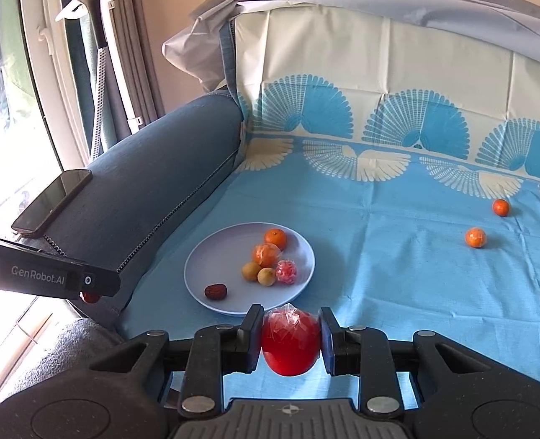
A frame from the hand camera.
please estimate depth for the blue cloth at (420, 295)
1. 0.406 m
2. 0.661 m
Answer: 1
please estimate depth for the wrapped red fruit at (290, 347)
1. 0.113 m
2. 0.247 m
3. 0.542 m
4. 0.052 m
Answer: 1
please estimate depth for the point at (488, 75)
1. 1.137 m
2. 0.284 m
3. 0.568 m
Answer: 3
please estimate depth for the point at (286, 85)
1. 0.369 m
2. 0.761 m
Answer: 2
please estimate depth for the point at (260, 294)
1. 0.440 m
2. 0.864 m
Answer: 1
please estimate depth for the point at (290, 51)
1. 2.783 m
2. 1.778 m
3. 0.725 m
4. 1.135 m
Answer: 3
